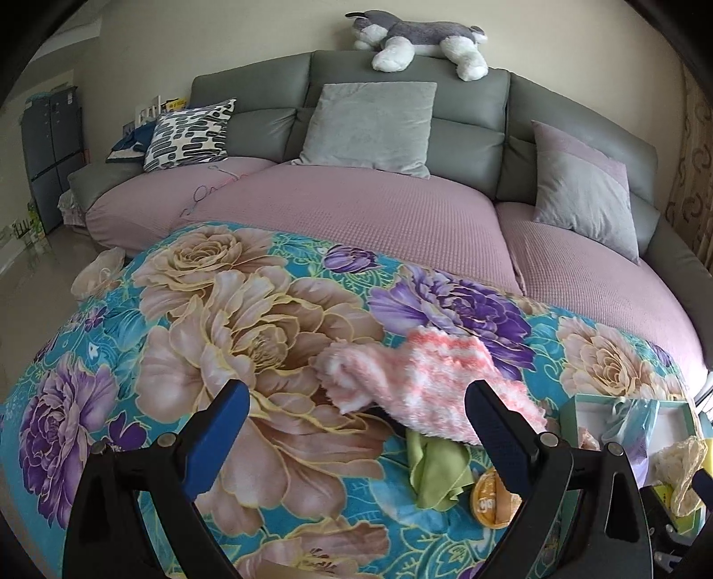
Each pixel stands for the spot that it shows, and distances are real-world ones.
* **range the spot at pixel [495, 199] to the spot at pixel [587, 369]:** 72.6 cm
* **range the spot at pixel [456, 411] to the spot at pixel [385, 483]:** 7.4 cm
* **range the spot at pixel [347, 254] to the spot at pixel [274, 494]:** 31.3 cm
